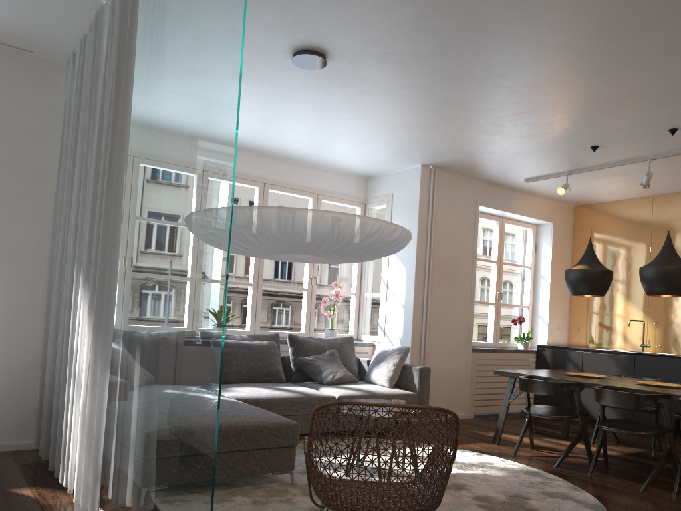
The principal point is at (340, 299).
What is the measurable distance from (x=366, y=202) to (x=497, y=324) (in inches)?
89.3

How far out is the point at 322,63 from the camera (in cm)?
392

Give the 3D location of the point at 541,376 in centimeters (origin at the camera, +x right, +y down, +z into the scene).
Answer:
(173, 66, 506)

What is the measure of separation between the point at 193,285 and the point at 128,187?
44.5 inches

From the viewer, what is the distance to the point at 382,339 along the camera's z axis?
6702mm

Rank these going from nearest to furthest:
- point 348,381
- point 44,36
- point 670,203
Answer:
point 44,36
point 348,381
point 670,203

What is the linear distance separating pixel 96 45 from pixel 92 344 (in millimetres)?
1833

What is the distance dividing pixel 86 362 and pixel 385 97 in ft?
9.59

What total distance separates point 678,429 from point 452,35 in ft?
13.0

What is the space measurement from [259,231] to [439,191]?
12.2ft

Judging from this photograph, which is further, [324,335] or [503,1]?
[324,335]

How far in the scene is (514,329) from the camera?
51.8 metres

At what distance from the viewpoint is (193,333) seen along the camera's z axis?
2184 mm

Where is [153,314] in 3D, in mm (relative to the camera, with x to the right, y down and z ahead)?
(-821, 64, 2581)

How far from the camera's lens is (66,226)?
3.77 meters

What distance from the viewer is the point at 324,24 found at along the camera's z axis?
346 cm

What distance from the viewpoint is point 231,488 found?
3.55 m

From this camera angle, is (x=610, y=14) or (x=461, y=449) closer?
(x=610, y=14)

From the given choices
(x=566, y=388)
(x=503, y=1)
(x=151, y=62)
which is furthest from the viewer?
(x=566, y=388)

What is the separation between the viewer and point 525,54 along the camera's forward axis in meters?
3.68

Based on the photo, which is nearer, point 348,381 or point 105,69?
point 105,69

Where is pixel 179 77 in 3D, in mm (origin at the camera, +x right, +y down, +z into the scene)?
(-689, -949, 2513)

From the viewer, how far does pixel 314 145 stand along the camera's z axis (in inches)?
233
